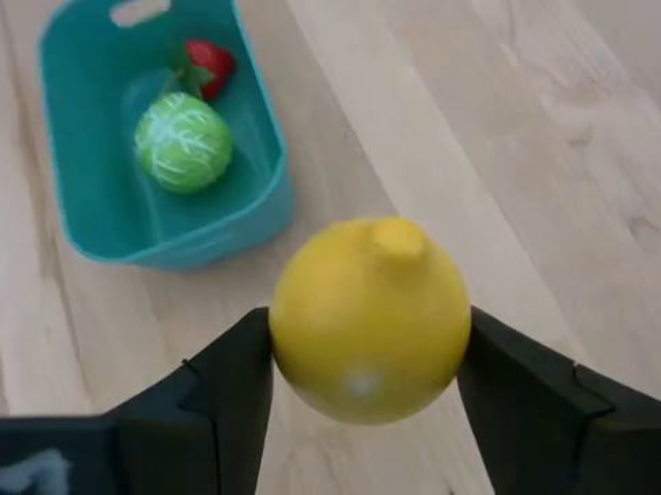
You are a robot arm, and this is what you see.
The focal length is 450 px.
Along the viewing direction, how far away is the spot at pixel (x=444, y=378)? 87 millimetres
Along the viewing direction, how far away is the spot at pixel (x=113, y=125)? 261 millimetres
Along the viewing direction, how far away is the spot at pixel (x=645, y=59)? 235 millimetres
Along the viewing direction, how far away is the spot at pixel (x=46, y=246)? 258 millimetres
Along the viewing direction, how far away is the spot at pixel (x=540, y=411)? 69 millimetres
